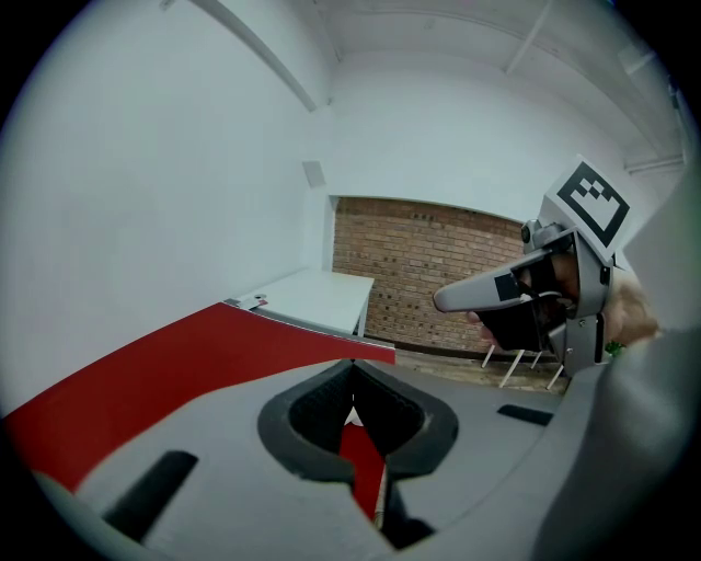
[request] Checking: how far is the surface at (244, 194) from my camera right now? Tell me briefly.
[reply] Approximately 28.5 inches.
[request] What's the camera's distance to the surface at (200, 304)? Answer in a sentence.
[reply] I'd estimate 23.2 inches.
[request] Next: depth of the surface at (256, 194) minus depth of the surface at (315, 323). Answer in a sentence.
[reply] The surface at (256, 194) is 6.1 inches farther back.
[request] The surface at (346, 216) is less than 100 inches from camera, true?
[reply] Yep.
